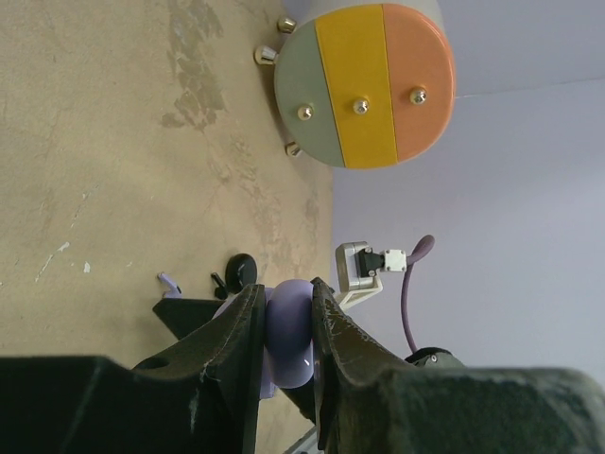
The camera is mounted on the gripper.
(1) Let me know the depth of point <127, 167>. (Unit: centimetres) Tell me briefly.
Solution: Point <127, 167> lies at roughly 28.1 cm from the camera.
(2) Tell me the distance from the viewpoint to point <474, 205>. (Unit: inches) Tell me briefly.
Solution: The camera sees point <474, 205> at a depth of 31.3 in.
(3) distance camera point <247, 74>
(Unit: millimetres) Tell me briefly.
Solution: The camera sees point <247, 74> at a depth of 474 mm.
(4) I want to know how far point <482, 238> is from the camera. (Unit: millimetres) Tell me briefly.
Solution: Point <482, 238> has a depth from the camera of 777 mm.
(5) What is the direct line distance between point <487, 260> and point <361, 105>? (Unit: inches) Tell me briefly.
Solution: Taking depth into account, point <487, 260> and point <361, 105> are 18.7 in apart.
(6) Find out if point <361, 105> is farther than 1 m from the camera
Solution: No.
